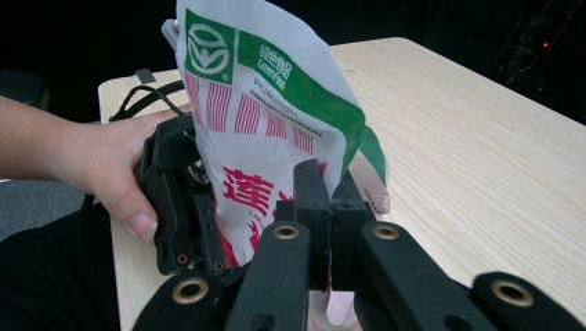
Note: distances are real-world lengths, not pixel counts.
* **the point at column 564, row 218 distance from the point at column 331, row 264:** 13.1 inches
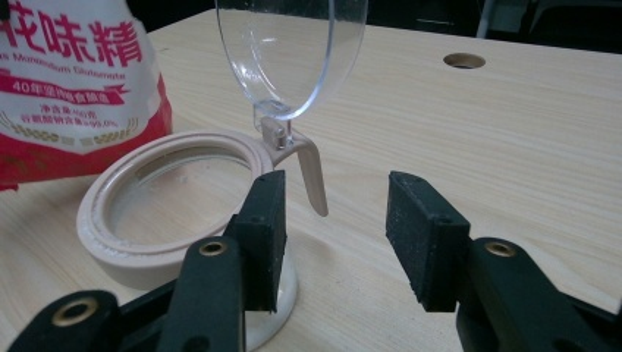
* **the point at column 487, row 71 distance from the point at column 442, row 203:** 14.6 inches
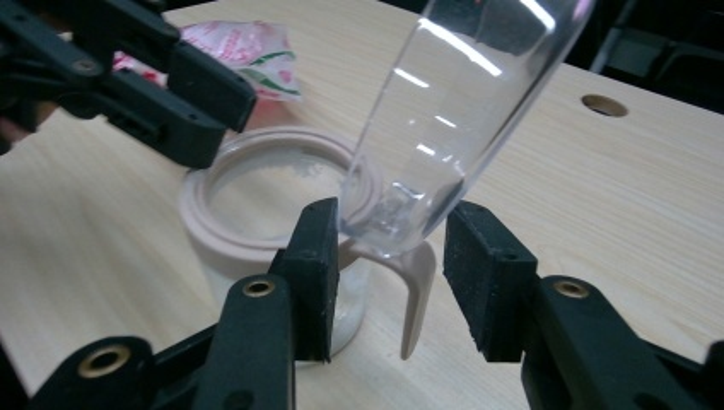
* **the point at column 525, row 310 distance from the point at column 478, row 386:** 5.4 inches
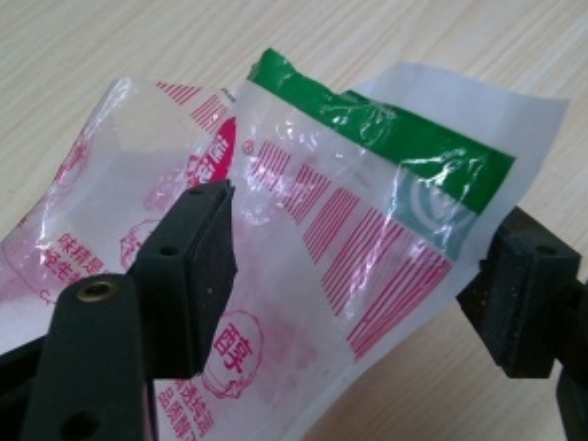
* **the point at column 429, row 337 distance from the point at column 399, row 327:** 2.4 inches
